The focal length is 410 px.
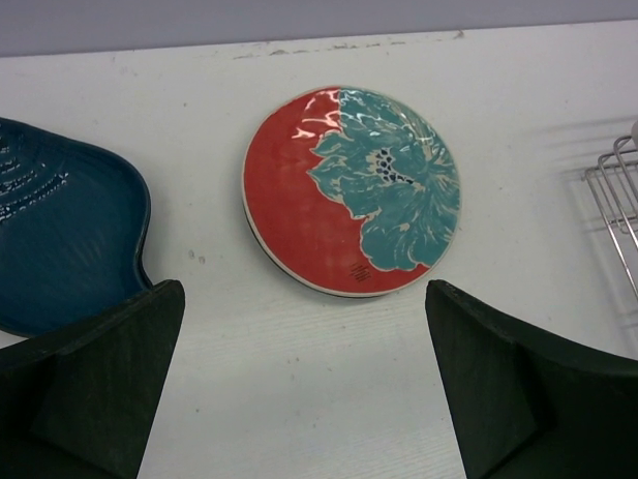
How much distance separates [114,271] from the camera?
33.2 cm

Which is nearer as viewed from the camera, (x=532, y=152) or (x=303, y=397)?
(x=303, y=397)

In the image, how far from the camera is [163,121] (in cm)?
40.8

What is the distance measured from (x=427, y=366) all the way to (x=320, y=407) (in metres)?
0.108

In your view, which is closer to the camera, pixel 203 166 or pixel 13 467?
pixel 13 467

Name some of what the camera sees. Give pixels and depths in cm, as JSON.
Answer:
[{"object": "white table", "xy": [297, 426], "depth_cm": 34.8}, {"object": "teal flower", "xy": [353, 190], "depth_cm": 39.4}]

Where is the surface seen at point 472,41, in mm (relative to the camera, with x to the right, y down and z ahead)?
(190, -245, 500)

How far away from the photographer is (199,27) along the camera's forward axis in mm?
420

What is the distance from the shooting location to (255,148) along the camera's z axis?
1.241ft

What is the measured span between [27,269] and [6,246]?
0.94 inches

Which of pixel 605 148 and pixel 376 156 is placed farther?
pixel 605 148

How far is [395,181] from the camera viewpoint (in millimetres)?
405

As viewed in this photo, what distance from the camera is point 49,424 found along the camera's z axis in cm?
7.6

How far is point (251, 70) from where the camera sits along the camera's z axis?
440 millimetres

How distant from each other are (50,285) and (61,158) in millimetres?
108

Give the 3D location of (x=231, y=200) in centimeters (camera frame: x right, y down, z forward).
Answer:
(-8.6, -3.8, 39.5)

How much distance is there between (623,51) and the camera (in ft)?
1.756

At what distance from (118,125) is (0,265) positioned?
168 millimetres
